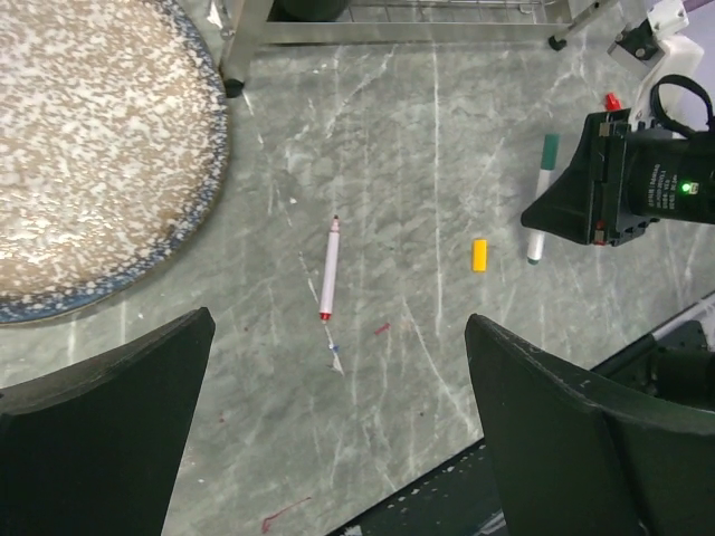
Should a hand pushing the yellow cap at column 480, row 245 toward the gripper rest on its right side, camera's view? -> Yes
If the wrist camera were remounted upside down, on which side of the gripper would the yellow cap at column 480, row 245 show up in its photos, left or right? -> Left
